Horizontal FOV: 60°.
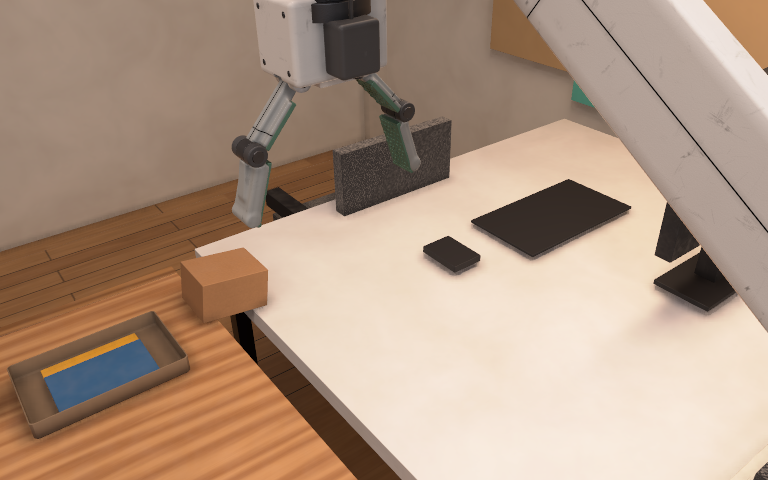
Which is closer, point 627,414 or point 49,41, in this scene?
point 627,414

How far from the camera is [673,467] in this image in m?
1.313

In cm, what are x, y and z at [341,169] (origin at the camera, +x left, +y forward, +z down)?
(13.4, 209.8, -22.2)

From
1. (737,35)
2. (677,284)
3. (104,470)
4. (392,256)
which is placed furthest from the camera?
(737,35)

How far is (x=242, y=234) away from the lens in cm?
209.7

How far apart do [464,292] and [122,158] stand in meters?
2.516

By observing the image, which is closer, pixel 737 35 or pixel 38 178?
pixel 737 35

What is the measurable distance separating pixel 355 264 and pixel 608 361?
2.450 feet

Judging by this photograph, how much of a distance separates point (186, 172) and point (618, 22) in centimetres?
382.6

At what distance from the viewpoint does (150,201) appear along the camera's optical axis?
151.03 inches

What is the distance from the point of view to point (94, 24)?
10.724 feet

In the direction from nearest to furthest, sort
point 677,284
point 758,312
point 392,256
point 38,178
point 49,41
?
point 758,312, point 677,284, point 392,256, point 49,41, point 38,178

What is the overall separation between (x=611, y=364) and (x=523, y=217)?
66.7 cm

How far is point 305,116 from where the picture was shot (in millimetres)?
4239

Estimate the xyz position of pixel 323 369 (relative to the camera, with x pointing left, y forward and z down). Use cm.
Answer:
(14.2, 156.7, 30.4)

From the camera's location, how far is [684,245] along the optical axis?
1.592 meters

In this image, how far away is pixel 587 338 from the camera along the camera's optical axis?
164.7 cm

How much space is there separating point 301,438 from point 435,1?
2832 mm

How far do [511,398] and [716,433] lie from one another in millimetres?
421

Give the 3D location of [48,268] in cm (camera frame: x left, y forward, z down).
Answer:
(166.2, 330.5, 14.1)

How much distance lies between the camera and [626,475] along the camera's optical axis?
1.299m

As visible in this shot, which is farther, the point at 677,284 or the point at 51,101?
the point at 51,101

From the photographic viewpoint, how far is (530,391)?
4.908 feet
